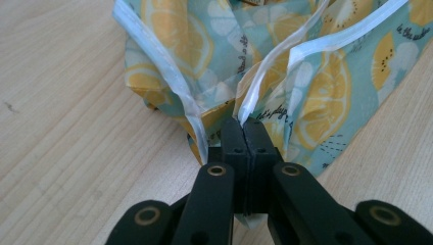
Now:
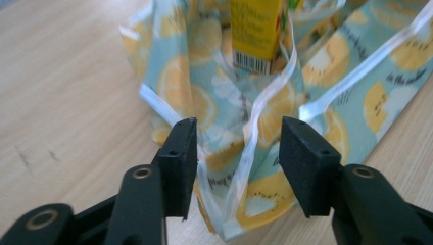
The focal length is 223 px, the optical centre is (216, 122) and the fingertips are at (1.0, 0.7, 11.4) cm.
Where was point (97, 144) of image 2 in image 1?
[65, 91]
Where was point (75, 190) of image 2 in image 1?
[43, 143]
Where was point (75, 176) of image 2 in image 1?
[41, 127]
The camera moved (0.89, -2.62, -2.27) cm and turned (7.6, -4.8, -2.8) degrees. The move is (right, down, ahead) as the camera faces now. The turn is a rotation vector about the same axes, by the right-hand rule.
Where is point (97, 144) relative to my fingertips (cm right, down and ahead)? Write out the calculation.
Same point in image 1: (65, 91)
Lens distortion: small
Without the rotation = (65, 91) rotated by (-7.6, 4.8, 2.8) degrees = (93, 115)
Shift in y = 115 - 144 = -29 px
Pixels from centre = 115 - 122 = -7 px
Depth = (focal length × move down - pixels from centre × move ahead) / shift = (223 × (-2.62) - (-7) × (-2.27)) / (-29) = (-584.26 - 15.89) / (-29) = -600.15 / (-29) = 20.7 cm
Right of the camera ≈ -11.2 cm
Down from the camera ≈ 2.0 cm
From the fingertips = (right, down, depth) - fingertips = (-11.2, 2.0, 20.7) - (1.0, 0.7, 11.4) = (-12.2, 1.3, 9.3) cm
Between the fingers? no
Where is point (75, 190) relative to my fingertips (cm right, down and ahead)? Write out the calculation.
Same point in image 1: (43, 143)
Lens distortion: small
Without the rotation = (43, 143) rotated by (-7.6, 4.8, 2.8) degrees = (67, 163)
Shift in y = 163 - 190 = -27 px
Pixels from centre = 163 - 122 = 41 px
Depth = (focal length × move down - pixels from centre × move ahead) / shift = (223 × (-2.62) - 41 × (-2.27)) / (-27) = (-584.26 - (-93.07)) / (-27) = -491.19 / (-27) = 18.2 cm
Right of the camera ≈ -11.7 cm
Down from the camera ≈ 5.6 cm
From the fingertips = (right, down, depth) - fingertips = (-11.7, 5.6, 18.2) - (1.0, 0.7, 11.4) = (-12.7, 4.9, 6.8) cm
Between the fingers? no
